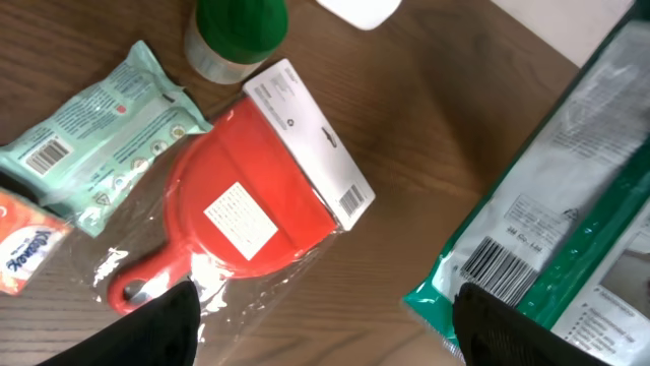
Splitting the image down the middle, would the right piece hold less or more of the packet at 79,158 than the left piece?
less
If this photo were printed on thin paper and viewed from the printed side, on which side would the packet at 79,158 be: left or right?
left
